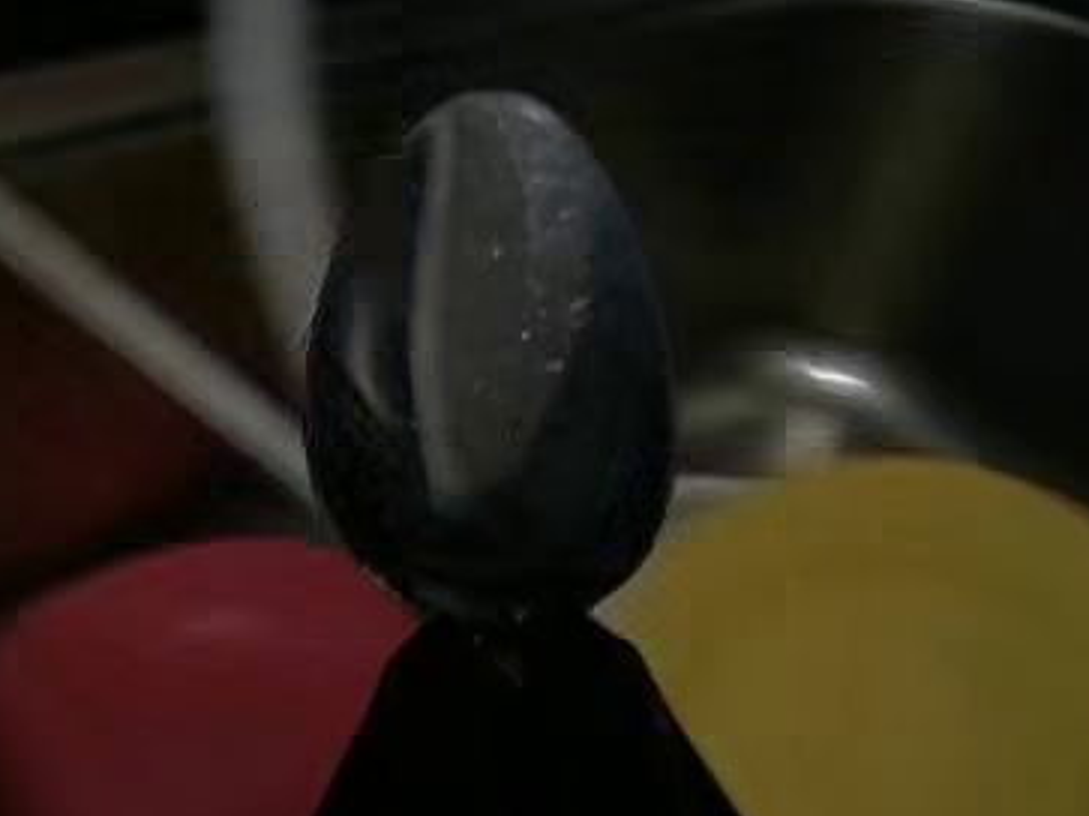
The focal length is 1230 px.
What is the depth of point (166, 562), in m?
0.421
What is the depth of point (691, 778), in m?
0.083
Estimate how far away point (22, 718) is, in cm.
38.8
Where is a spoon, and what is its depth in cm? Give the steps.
Position in the image: (487, 349)
Endpoints: (489, 91), (489, 613)
Size in pixels = 613 - 91 = 522 px
True size ≈ 4.5 cm
Depth = focal length × true size / size in pixels = 1230 × 4.5 / 522 = 10.6 cm
